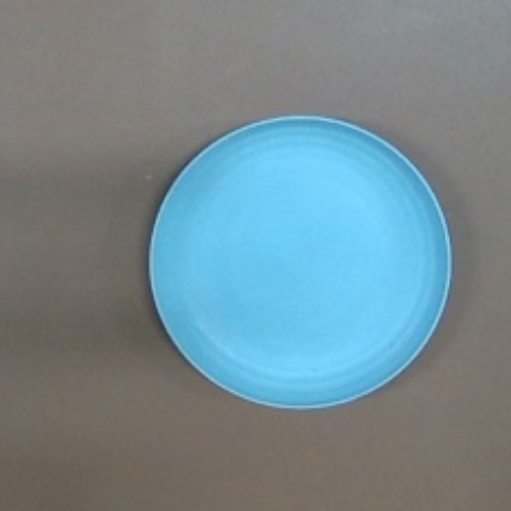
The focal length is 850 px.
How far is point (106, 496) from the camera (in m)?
0.624
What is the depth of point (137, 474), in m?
0.619
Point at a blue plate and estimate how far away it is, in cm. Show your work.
Location: (301, 244)
Endpoints: (150, 262), (450, 262)
Span in pixels = 450 − 150 = 300 px
Real span ≈ 20.1 cm
Distance = focal length × real span / span in pixels = 850 × 20.1 / 300 = 57.0 cm
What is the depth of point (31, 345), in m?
0.601
